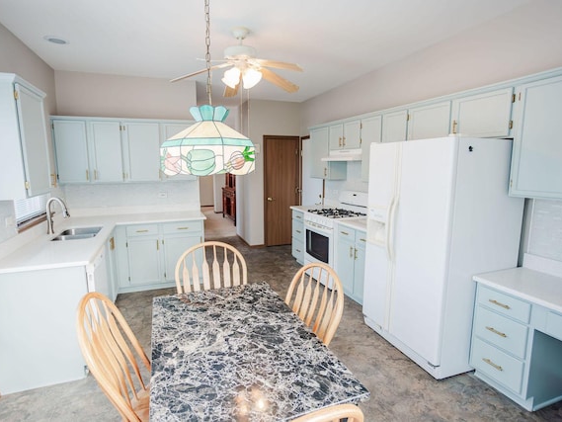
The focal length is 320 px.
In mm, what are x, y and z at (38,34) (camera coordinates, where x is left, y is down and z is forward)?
(2182, -1587, 2834)

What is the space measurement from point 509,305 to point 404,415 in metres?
1.01

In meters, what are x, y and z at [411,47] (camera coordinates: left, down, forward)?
(-1.32, -1.66, 3.27)

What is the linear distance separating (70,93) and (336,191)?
153 inches

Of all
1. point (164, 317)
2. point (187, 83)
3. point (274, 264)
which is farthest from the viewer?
point (274, 264)

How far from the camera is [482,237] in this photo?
2.41m

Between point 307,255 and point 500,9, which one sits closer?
point 500,9

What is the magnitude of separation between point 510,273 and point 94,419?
10.2ft

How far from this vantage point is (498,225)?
244 centimetres

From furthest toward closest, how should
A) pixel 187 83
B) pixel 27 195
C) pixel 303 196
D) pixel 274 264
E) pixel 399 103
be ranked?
pixel 303 196 → pixel 274 264 → pixel 187 83 → pixel 399 103 → pixel 27 195

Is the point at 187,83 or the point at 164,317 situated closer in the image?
the point at 164,317

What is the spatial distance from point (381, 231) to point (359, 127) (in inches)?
61.8

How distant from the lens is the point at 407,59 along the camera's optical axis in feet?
11.6

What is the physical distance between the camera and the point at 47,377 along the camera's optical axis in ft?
7.81

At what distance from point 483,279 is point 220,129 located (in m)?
2.15

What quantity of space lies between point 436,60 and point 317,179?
2741mm

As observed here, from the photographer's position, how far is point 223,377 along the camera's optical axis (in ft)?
4.30

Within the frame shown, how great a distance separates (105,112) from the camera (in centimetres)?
413

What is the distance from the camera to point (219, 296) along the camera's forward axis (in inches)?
82.5

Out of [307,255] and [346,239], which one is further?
[307,255]

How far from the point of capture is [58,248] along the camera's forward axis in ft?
8.95

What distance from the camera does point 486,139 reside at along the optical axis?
7.55ft

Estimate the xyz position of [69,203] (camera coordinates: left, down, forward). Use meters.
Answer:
(2.75, -0.10, 4.11)
